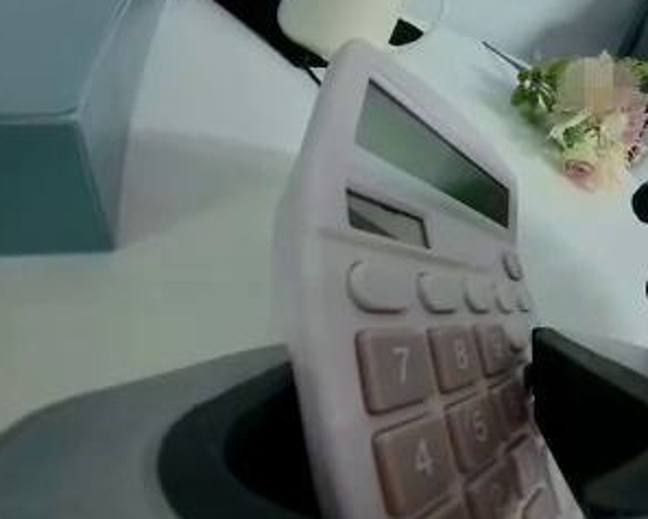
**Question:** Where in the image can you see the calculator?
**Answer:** (430,339)

